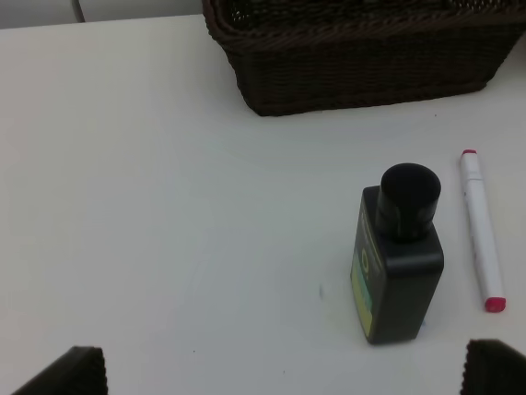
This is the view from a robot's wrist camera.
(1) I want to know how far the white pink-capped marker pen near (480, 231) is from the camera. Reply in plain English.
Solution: Measured from the camera, the white pink-capped marker pen near (480, 231) is 17.7 in away.
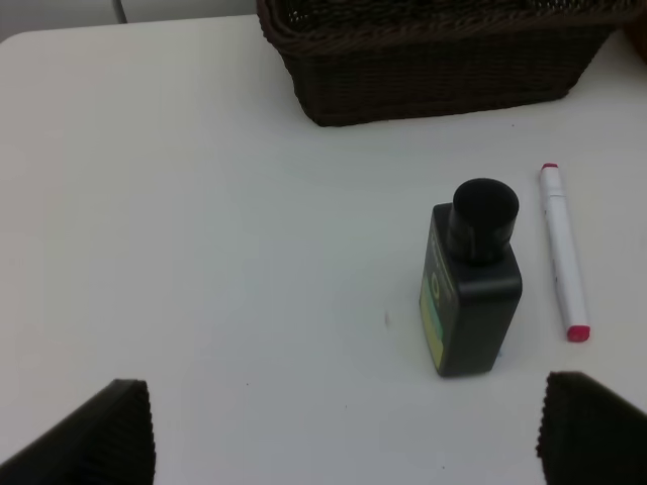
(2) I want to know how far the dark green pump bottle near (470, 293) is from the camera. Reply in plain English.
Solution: Measured from the camera, the dark green pump bottle near (470, 293) is 12.8 in away.
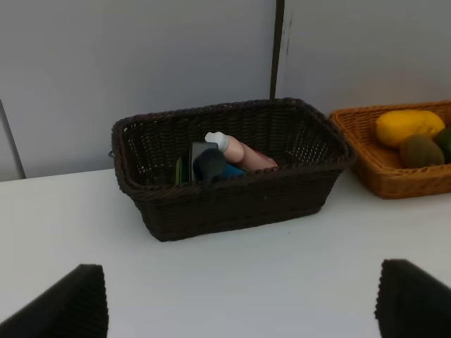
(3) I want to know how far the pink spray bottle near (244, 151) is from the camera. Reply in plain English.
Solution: Measured from the camera, the pink spray bottle near (244, 151) is 23.8 in away.
